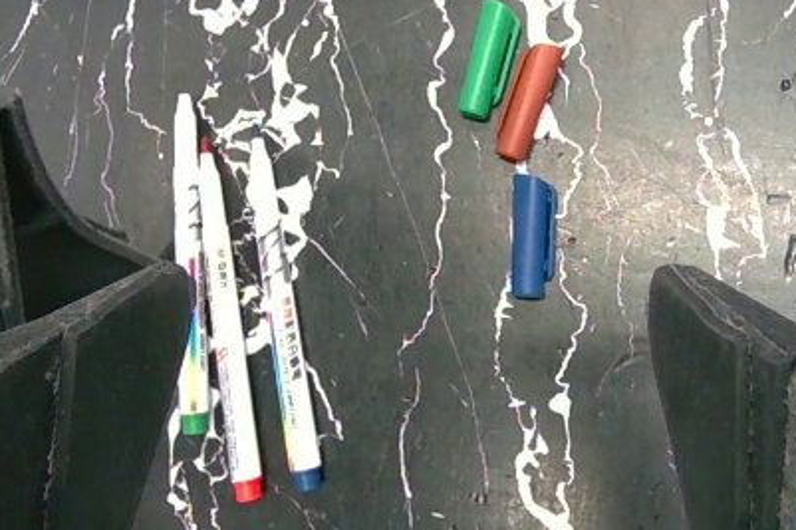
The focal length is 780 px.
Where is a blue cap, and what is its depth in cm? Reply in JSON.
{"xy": [532, 235], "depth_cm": 26.3}
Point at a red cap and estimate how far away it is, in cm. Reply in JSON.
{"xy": [525, 100], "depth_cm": 26.9}
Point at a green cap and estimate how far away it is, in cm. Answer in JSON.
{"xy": [491, 58], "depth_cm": 27.5}
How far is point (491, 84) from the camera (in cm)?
27.5
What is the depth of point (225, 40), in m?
0.310
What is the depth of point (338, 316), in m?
0.285
